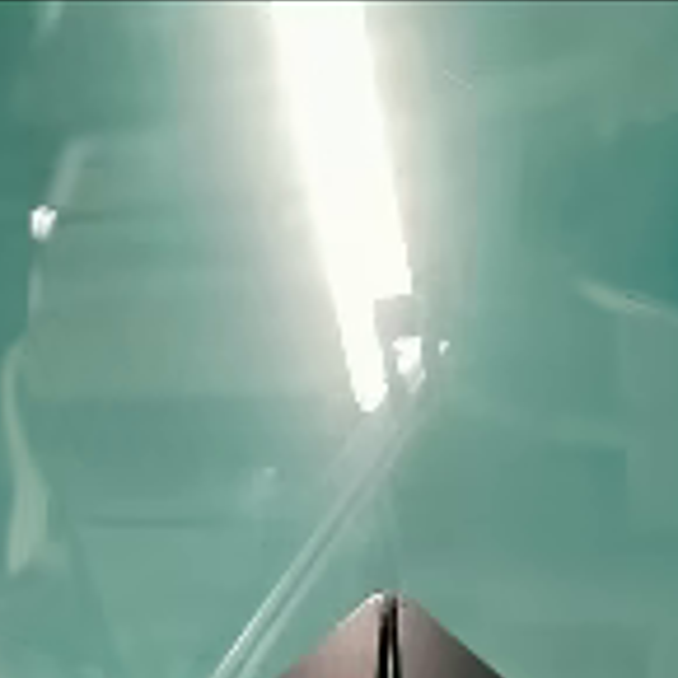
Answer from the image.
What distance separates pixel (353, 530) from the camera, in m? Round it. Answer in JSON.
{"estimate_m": 0.27}
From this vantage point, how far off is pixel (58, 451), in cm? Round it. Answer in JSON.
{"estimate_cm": 29}
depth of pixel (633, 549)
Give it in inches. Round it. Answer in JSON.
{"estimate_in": 10}
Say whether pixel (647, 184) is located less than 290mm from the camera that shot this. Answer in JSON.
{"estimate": true}
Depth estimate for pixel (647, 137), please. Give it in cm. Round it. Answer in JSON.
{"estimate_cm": 22}
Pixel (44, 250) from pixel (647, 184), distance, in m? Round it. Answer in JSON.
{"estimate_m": 0.14}
